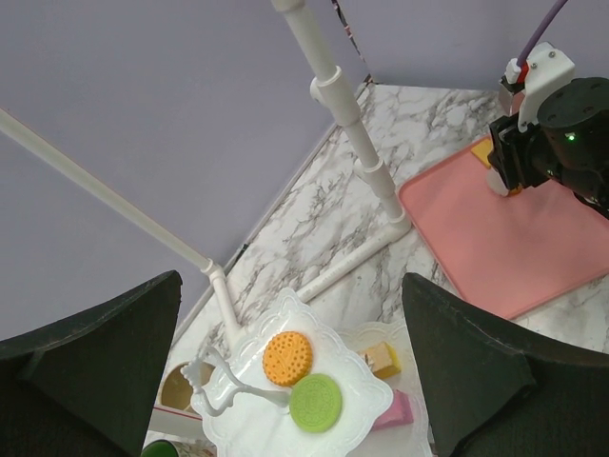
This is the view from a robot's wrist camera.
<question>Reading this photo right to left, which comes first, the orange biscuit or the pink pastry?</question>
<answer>the pink pastry</answer>
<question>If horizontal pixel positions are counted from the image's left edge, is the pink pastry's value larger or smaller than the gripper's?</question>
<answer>larger</answer>
